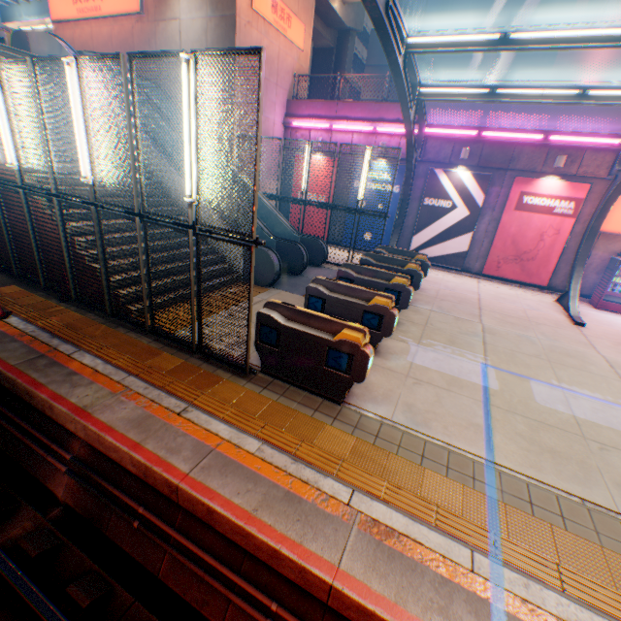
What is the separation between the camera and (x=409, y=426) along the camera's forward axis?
5.03 metres

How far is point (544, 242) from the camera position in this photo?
530 inches

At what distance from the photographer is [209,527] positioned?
3.75 metres

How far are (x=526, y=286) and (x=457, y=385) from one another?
10.9m

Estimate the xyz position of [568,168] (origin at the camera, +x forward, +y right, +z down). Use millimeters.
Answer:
(12492, 10365, -5719)

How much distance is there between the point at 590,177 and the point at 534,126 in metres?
2.98

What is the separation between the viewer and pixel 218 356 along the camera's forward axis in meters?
5.91

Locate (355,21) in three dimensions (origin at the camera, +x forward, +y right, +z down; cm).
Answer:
(2172, 316, -2019)

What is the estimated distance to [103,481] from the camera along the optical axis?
4277 mm

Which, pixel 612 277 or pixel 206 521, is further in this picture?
pixel 612 277

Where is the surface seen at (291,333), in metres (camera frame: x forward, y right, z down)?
(5.34, -0.33, 0.39)

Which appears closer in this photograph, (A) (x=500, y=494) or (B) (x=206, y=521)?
(B) (x=206, y=521)

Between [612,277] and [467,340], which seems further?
[612,277]

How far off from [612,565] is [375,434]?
2851 mm

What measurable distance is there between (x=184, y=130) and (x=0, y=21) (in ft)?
155

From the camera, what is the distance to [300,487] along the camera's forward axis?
12.6 feet

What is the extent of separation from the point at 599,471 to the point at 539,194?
12.3 m

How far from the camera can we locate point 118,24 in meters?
14.8

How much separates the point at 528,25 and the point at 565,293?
28.5m

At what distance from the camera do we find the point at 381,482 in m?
4.03

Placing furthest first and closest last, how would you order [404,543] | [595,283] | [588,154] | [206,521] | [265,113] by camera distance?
[265,113]
[595,283]
[588,154]
[206,521]
[404,543]

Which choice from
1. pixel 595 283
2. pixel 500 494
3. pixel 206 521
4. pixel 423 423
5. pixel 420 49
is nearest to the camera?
pixel 206 521

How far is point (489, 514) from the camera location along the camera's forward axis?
3.80 m
